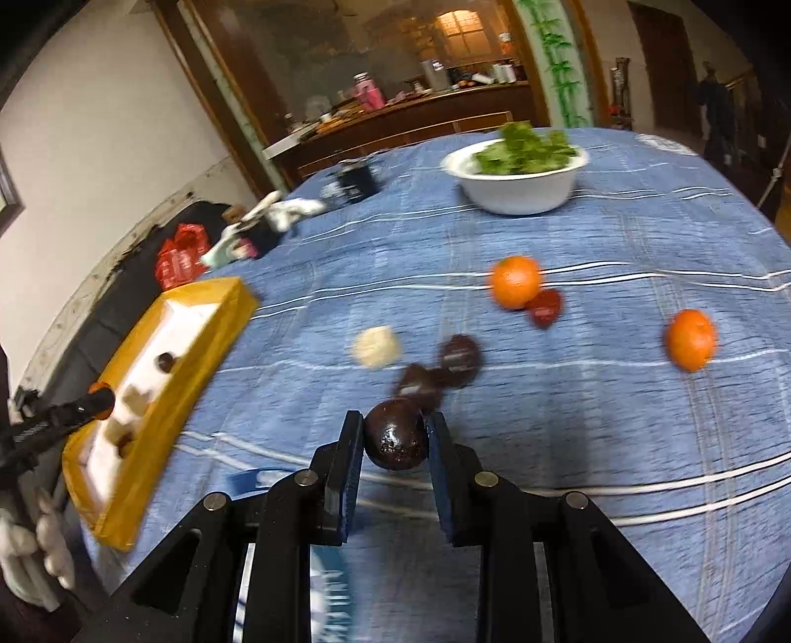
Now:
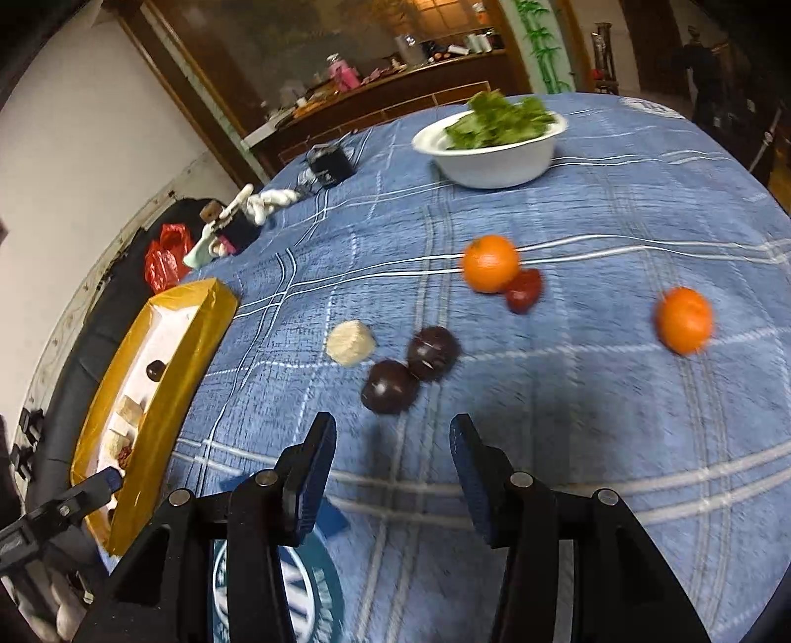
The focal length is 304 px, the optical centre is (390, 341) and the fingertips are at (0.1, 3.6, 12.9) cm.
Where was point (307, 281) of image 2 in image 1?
[331, 288]
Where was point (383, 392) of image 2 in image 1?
[408, 396]
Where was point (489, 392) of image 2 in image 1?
[510, 399]
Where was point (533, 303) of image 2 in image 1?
[553, 321]
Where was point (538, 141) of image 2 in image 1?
[560, 172]
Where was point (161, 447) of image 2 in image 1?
[165, 439]
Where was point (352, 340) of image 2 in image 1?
[377, 345]
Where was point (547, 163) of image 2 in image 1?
[567, 194]
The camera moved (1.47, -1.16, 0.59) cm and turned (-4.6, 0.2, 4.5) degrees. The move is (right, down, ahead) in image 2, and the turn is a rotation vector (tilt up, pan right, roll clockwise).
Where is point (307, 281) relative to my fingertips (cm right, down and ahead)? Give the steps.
In image 1: (331, 288)
Lens distortion: too large to triangulate
Depth by eye ≈ 26.0 cm
Right of the camera ≈ -7.4 cm
Down from the camera ≈ -5.3 cm
Offset = (right, down, depth) − fingertips = (-7.4, -5.3, 26.0) − (0.1, 3.6, 12.9) = (-7.5, -8.9, 13.1) cm
Between the fingers? no
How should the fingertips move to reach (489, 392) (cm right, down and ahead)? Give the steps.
In image 1: (510, 399)
Lens distortion: small
With the camera's turn undone = (510, 399) rotated by (4.6, -0.2, -4.5) degrees = (511, 365)
Disparity in y = 365 − 392 = -27 px
Pixels from centre = 365 − 341 = 24 px
Depth = (focal length × move down − pixels from centre × move ahead) / disparity = (304 × (-1.16) − 24 × 0.59) / (-27) = (-352.64 − 14.16) / (-27) = -366.8 / (-27) = 13.6 cm
Right of the camera ≈ 4.6 cm
Down from the camera ≈ 2.4 cm
Offset = (right, down, depth) − fingertips = (4.6, 2.4, 13.6) − (0.1, 3.6, 12.9) = (4.5, -1.2, 0.7) cm
Between the fingers? maybe
